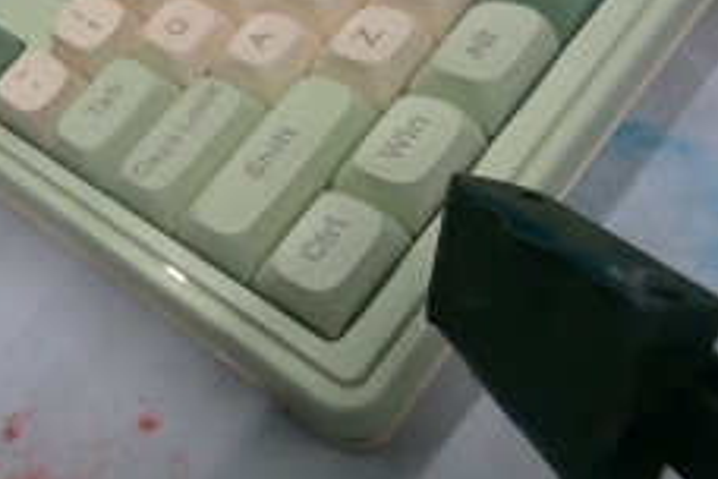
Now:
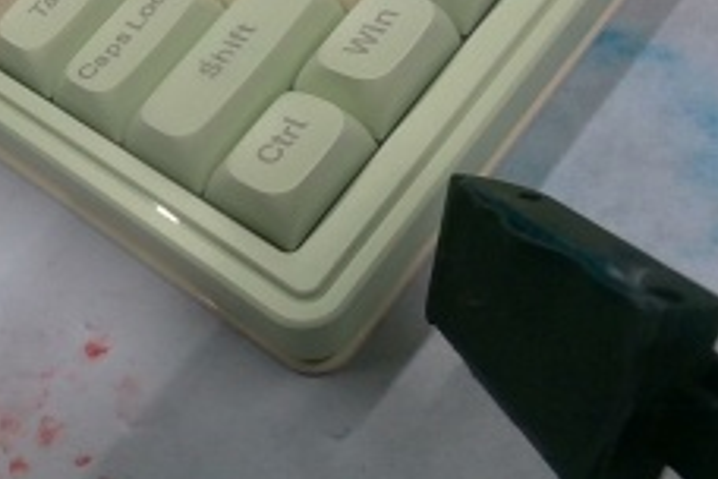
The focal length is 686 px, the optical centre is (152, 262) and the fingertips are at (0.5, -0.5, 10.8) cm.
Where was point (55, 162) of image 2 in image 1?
[110, 250]
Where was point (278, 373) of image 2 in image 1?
[324, 450]
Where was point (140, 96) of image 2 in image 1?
[191, 193]
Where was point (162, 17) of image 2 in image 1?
[210, 119]
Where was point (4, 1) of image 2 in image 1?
[63, 102]
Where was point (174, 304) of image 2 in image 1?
[223, 382]
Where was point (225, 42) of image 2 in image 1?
[268, 144]
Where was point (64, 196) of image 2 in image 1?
[117, 278]
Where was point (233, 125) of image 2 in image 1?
[278, 223]
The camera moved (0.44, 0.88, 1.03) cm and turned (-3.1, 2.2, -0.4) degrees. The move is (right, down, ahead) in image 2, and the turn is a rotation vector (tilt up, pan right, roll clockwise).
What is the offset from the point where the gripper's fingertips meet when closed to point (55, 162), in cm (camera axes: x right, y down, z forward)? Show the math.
In image 1: (110, 250)
Lens distortion: small
Corrected for the turn = (110, 250) rotated by (3.1, -2.2, 0.4) degrees = (84, 212)
Shift in y = 212 - 162 = 50 px
Pixels from centre = 212 - 262 = -50 px
Depth = (focal length * move down - pixels from centre * move ahead) / shift = (686 * 0.88 - (-50) * 1.03) / 50 = (603.68 - (-51.5)) / 50 = 655.18 / 50 = 13.1 cm
Right of the camera = (x - centre x) * depth / focal length = (55 - 152) * 13.1 / 686 = -1.9 cm
Down from the camera = (y - centre y) * depth / focal length = (162 - 262) * 13.1 / 686 = -1.9 cm
From the fingertips = (right, down, depth) - fingertips = (-1.9, -1.9, 13.1) - (0.5, -0.5, 10.8) = (-2.4, -1.4, 2.3) cm
If I closed now, would that point be between the fingertips? no
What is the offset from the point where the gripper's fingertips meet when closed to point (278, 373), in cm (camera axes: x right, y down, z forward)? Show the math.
In image 1: (324, 450)
Lens distortion: small
Corrected for the turn = (324, 450) rotated by (3.1, -2.2, 0.4) degrees = (293, 410)
Shift in y = 410 - 373 = 37 px
Pixels from centre = 410 - 262 = 148 px
Depth = (focal length * move down - pixels from centre * move ahead) / shift = (686 * 0.88 - 148 * 1.03) / 37 = (603.68 - 152.44) / 37 = 451.24 / 37 = 12.2 cm
Right of the camera = (x - centre x) * depth / focal length = (278 - 152) * 12.2 / 686 = 2.2 cm
Down from the camera = (y - centre y) * depth / focal length = (373 - 262) * 12.2 / 686 = 2.0 cm
From the fingertips = (right, down, depth) - fingertips = (2.2, 2.0, 12.2) - (0.5, -0.5, 10.8) = (1.7, 2.5, 1.4) cm
If I closed now, would that point be between the fingertips? no
